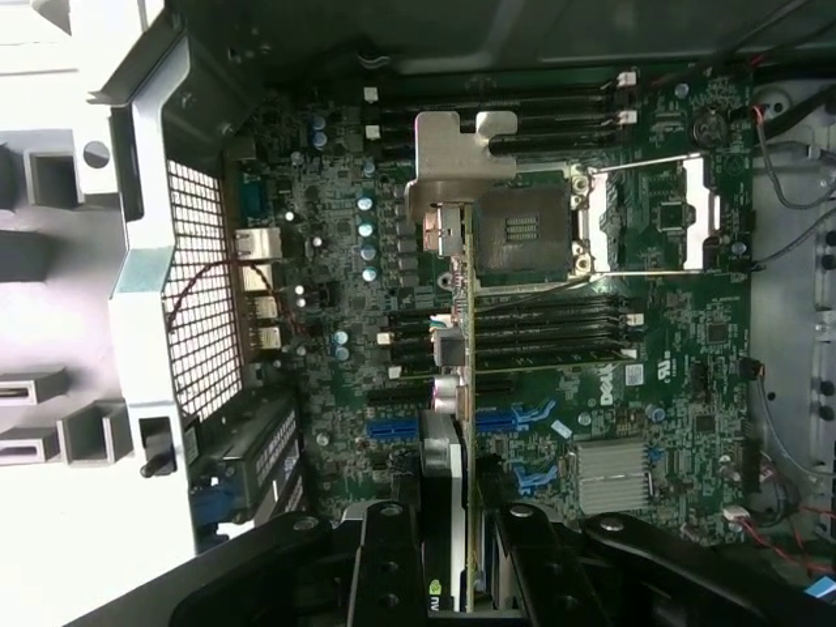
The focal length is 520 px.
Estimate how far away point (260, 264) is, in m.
0.282
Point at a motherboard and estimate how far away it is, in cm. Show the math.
Pixel: (608, 255)
Edge pixels: (247, 305), (749, 305)
Size in the image = 749 − 247 = 502 px
Actual size ≈ 30.6 cm
Depth = focal length × actual size / size in the image = 520 × 30.6 / 502 = 31.7 cm
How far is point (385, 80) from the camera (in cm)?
29.6
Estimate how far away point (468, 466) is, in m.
0.139
